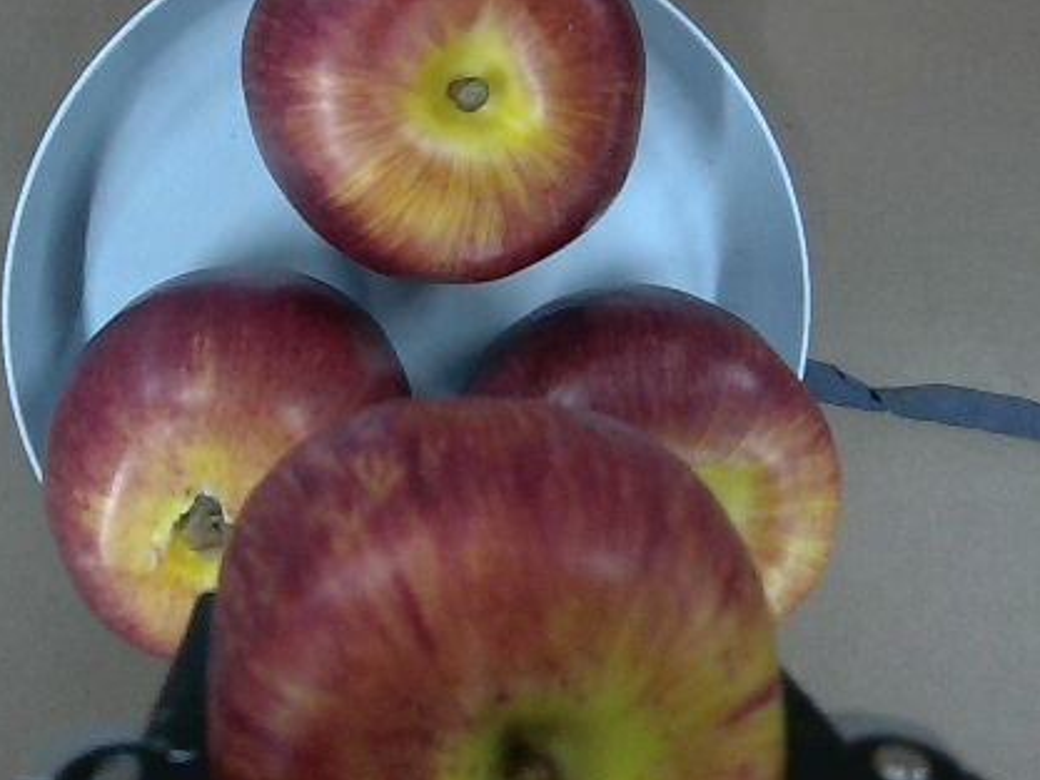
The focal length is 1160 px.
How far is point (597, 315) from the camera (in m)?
0.23
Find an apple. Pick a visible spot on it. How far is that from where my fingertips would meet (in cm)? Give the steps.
Where the fingertips would meet: at (460, 652), depth: about 16.0 cm
Apple: at (445, 56), depth: about 20.5 cm
Ahead = object depth - fingertip depth = 20.5 - 16.0 = 4.5 cm
Right of the fingertips: about 0.1 cm
Down from the fingertips: about -9.0 cm
Distance = sqrt(ahead^2 + right^2 + down^2) = sqrt(4.5^2 + 0.1^2 + (-9.0)^2) = 10.1 cm
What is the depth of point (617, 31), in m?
0.21
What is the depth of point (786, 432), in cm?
21.9
